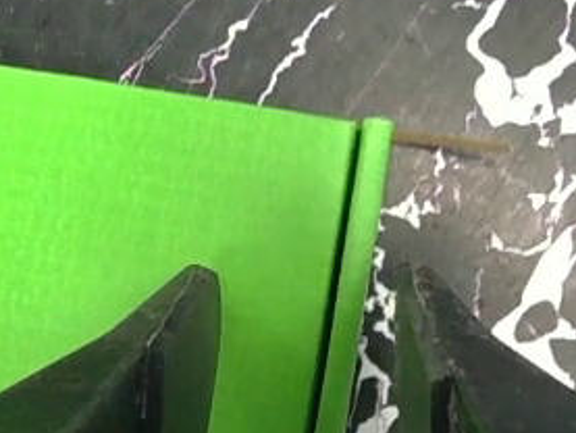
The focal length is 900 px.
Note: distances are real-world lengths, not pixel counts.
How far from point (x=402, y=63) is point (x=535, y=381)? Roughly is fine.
Around 0.10 metres
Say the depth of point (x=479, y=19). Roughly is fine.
Around 0.18 metres
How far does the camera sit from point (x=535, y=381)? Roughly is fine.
Around 0.09 metres
